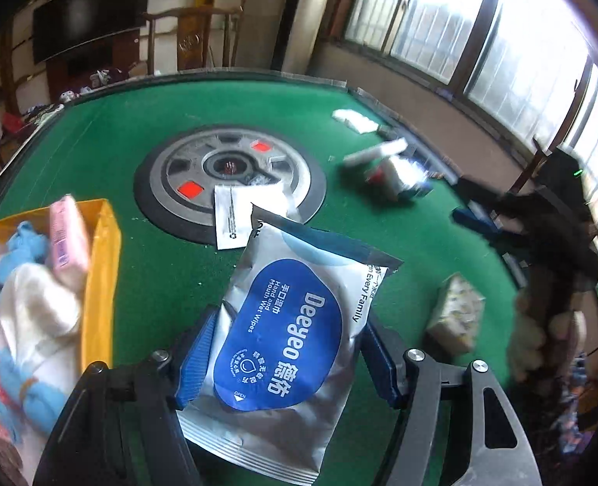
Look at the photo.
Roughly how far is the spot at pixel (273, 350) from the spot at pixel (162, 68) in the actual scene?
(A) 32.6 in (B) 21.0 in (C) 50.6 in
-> (C) 50.6 in
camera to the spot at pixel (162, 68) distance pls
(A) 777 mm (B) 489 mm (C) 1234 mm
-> (A) 777 mm
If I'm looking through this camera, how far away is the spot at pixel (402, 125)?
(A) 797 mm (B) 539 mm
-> (B) 539 mm
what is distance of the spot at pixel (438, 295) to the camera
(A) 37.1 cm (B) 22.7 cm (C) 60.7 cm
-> (B) 22.7 cm
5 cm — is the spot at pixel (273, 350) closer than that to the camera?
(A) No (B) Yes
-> (A) No
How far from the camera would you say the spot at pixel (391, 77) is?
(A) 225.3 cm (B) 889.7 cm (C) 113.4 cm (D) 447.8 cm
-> (C) 113.4 cm
